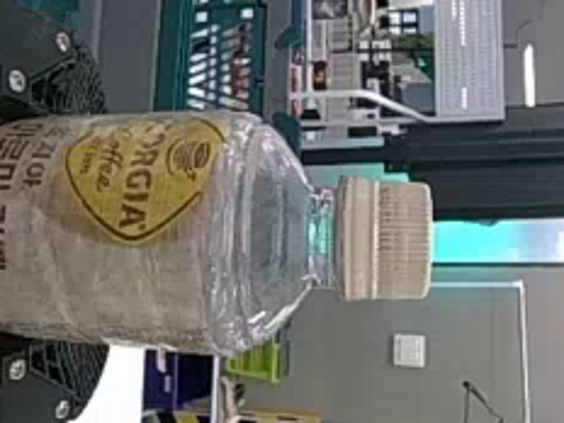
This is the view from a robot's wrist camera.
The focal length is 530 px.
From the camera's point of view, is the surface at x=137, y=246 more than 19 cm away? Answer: Nope.
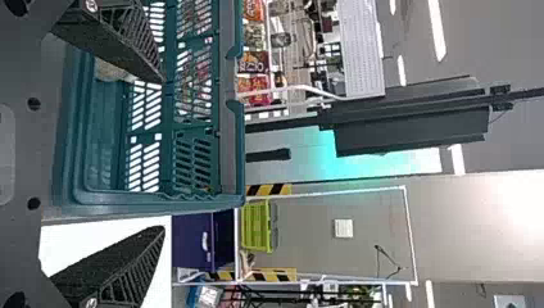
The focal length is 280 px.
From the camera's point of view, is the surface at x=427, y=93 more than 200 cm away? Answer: Nope.
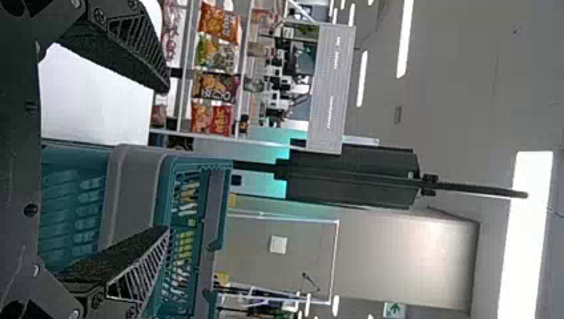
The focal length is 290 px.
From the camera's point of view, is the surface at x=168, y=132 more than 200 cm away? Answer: Nope.
